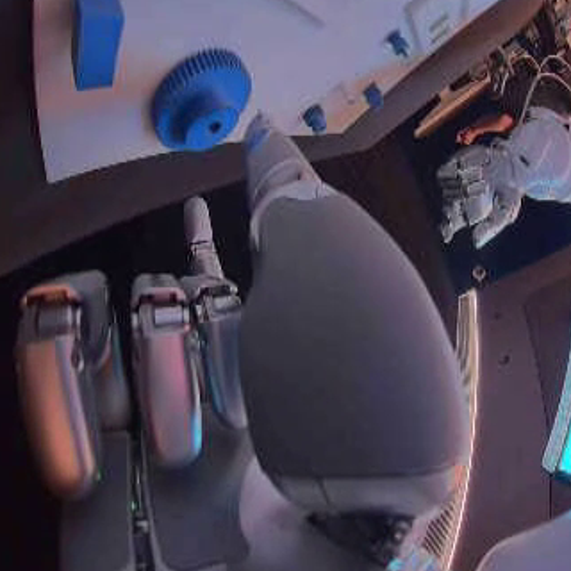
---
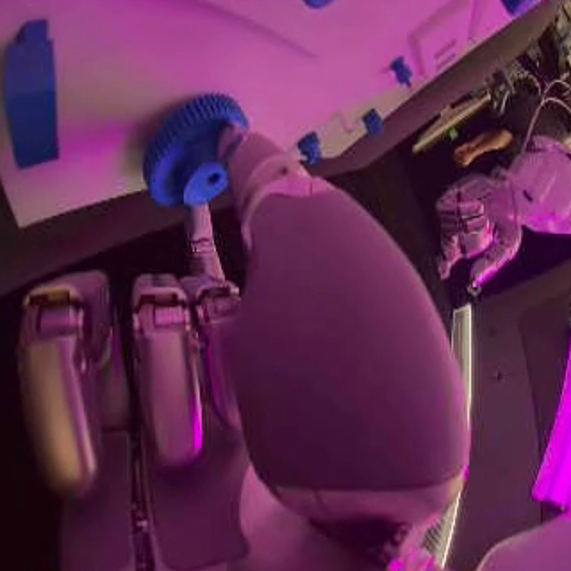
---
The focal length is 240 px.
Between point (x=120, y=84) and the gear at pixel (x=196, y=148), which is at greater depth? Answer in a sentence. That would be the gear at pixel (x=196, y=148).
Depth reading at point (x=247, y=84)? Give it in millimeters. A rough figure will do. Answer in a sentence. The camera is 107 millimetres from point (x=247, y=84).
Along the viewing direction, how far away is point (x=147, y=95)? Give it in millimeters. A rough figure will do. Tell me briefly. Looks like 76 millimetres.
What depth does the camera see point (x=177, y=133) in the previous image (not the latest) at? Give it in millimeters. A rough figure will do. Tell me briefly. About 114 millimetres.
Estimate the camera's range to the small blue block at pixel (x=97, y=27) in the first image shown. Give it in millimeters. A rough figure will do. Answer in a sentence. It's 35 millimetres away.
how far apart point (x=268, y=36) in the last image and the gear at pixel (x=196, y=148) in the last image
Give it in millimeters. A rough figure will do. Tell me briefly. Roughly 55 millimetres in a straight line.
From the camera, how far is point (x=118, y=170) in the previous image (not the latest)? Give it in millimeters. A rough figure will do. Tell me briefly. Depth: 140 millimetres.
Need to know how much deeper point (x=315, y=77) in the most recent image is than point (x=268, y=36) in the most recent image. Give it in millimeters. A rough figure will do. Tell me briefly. Just about 50 millimetres.
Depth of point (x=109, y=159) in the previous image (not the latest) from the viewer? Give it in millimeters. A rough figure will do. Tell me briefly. Estimated at 117 millimetres.
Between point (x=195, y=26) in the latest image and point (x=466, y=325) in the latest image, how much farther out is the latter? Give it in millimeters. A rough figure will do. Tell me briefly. Approximately 2065 millimetres.
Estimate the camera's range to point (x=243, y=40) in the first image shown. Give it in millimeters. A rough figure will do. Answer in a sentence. I'd estimate 100 millimetres.
